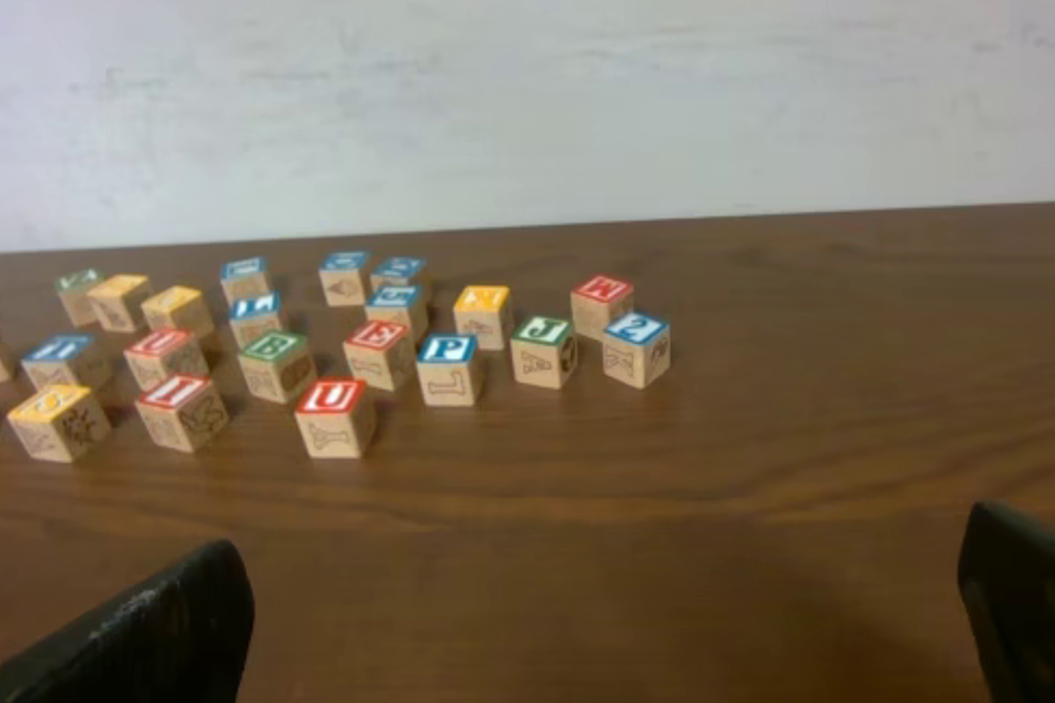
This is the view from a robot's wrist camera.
Prompt: How wide is the block seen at (x=334, y=412) from the gripper's point of view?
Response: Around 0.04 m, I'd say.

